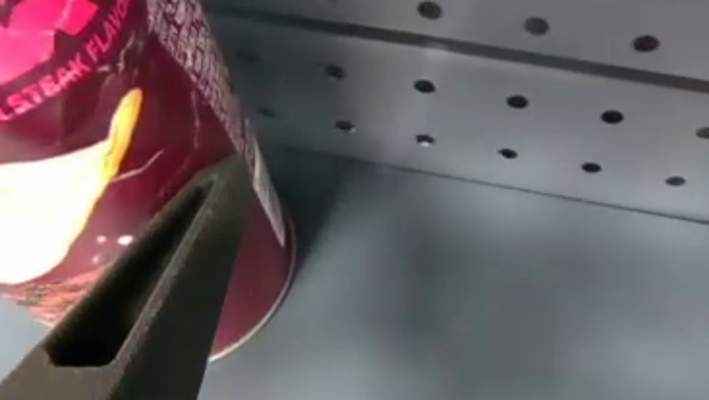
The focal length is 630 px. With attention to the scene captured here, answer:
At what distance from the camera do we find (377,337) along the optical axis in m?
0.19

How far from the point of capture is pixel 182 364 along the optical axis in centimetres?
9.3

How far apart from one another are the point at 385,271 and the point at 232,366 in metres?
0.05

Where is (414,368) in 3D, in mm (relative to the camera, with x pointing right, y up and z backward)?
(17, -48, -180)

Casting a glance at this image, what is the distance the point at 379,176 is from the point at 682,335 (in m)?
0.11

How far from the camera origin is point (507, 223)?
7.79 inches

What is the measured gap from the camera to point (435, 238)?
0.654 ft

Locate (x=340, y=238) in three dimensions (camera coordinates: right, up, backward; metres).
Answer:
(-0.004, -0.012, -0.204)

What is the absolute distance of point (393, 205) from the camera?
0.680 ft

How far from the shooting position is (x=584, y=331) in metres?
0.18

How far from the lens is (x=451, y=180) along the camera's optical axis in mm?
207

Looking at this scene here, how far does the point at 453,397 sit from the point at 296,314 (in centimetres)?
5.3

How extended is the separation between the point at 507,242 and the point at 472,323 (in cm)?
2.9

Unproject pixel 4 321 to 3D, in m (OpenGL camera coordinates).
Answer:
(-0.112, -0.040, -0.223)

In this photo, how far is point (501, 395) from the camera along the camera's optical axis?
6.76 inches

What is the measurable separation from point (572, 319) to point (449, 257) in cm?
4.2

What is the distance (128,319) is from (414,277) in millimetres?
114

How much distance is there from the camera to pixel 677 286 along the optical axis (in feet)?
0.59
